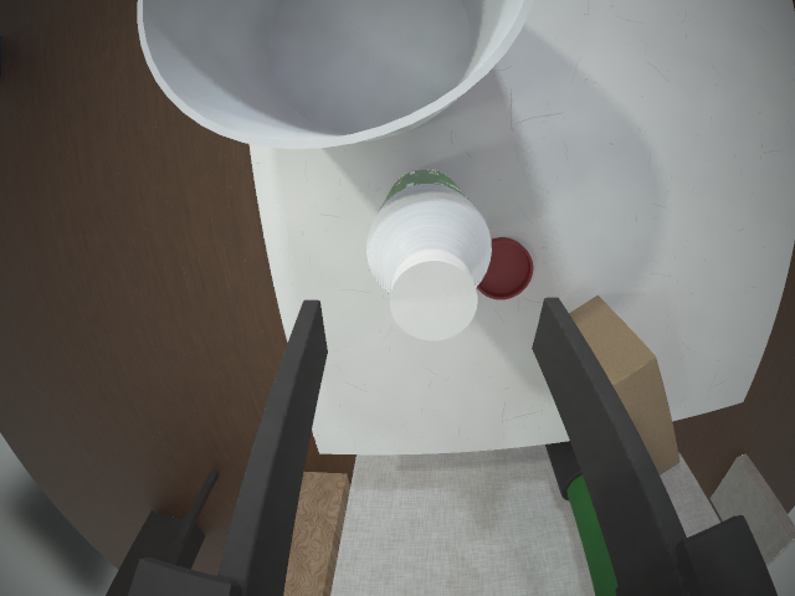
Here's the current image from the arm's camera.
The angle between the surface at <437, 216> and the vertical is 24°.
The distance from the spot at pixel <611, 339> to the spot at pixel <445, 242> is 21 cm.
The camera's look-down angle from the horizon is 66°.
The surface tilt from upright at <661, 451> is 90°.
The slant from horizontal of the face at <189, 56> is 89°.
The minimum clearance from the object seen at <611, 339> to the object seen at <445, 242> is 14 cm.
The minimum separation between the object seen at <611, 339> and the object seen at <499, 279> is 6 cm.
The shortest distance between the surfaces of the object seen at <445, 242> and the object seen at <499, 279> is 3 cm.
